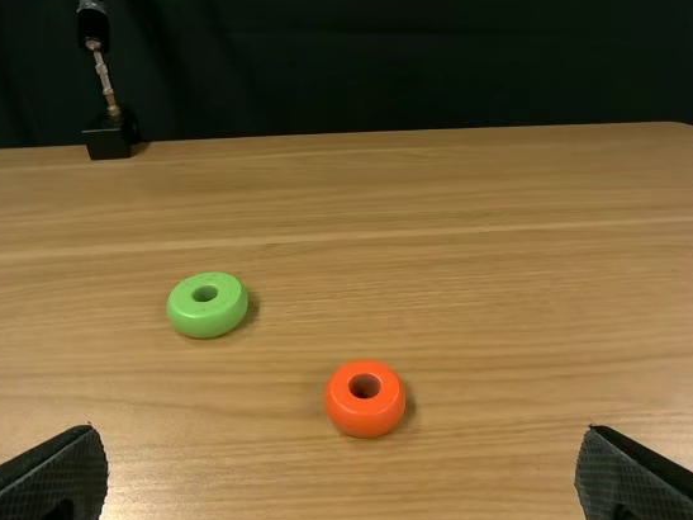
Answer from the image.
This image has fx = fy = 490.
Along the viewing direction, how far away is the point at (193,116)?
[A] 0.707 m
[B] 0.329 m
-> [A] 0.707 m
Along the viewing direction, how far away is the point at (381,443)?
[A] 0.119 m
[B] 0.255 m
-> [B] 0.255 m
Along the viewing direction, how far away is the point at (471,459)?
[A] 0.450 m
[B] 0.822 m
[C] 1.502 m
[D] 0.246 m
-> [D] 0.246 m
Along the viewing direction, how far away is the point at (483,325)?
[A] 0.327 m
[B] 0.180 m
-> [A] 0.327 m
Along the viewing direction, how far away is the point at (539,104)?
[A] 2.421 m
[B] 1.289 m
[C] 0.686 m
-> [C] 0.686 m
Along the viewing direction, how far away is the point at (75,406)?
[A] 0.276 m
[B] 0.415 m
-> [A] 0.276 m
Along the viewing direction, how far away is the point at (658,161)?
[A] 0.526 m
[B] 0.115 m
[C] 0.246 m
-> [A] 0.526 m
